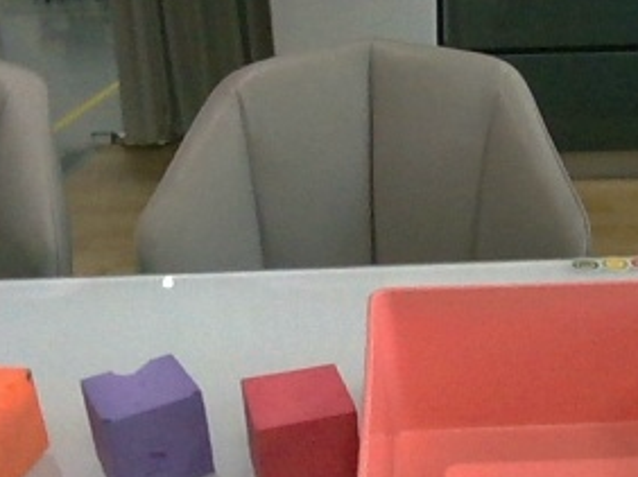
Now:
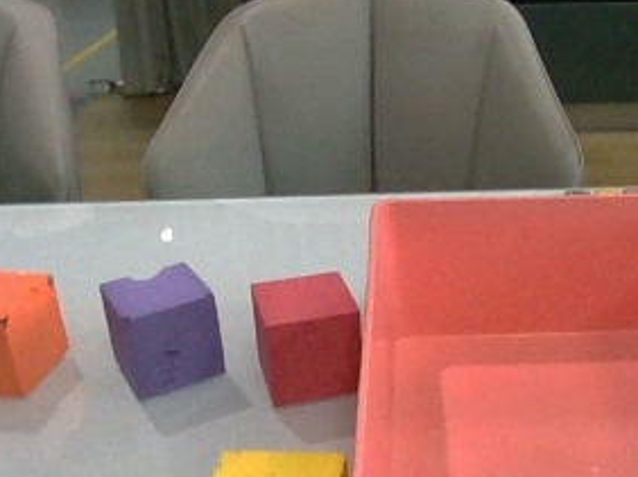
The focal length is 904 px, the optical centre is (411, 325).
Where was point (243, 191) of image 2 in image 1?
[237, 262]
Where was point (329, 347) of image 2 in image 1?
[324, 445]
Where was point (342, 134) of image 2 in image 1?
[341, 199]
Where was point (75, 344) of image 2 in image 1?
[56, 441]
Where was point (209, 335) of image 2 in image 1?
[197, 434]
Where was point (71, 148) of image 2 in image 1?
[61, 216]
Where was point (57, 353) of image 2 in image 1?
[36, 452]
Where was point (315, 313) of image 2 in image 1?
[308, 413]
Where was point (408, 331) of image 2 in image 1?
[409, 424]
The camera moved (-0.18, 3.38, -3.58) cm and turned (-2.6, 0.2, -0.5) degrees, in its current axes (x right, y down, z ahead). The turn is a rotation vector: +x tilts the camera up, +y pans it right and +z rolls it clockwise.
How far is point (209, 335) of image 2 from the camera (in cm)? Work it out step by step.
Match in image 1: (197, 434)
Lens distortion: small
With the camera's turn undone = (197, 434) rotated by (2.6, -0.2, 0.5) degrees = (194, 391)
Disparity in y = 391 - 335 = 56 px
Pixels from centre = 391 - 325 = 66 px
Depth = (focal length * move down - pixels from centre * move ahead) / disparity = (904 * 3.38 - 66 * (-3.58)) / 56 = (3055.52 - (-236.28)) / 56 = 3291.8 / 56 = 58.8 cm
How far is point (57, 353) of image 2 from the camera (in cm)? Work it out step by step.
Match in image 1: (36, 452)
Lens distortion: small
With the camera's turn undone = (36, 452) rotated by (2.6, -0.2, 0.5) degrees = (33, 407)
Disparity in y = 407 - 353 = 54 px
Pixels from centre = 407 - 325 = 82 px
Depth = (focal length * move down - pixels from centre * move ahead) / disparity = (904 * 3.38 - 82 * (-3.58)) / 54 = (3055.52 - (-293.56)) / 54 = 3349.08 / 54 = 62.0 cm
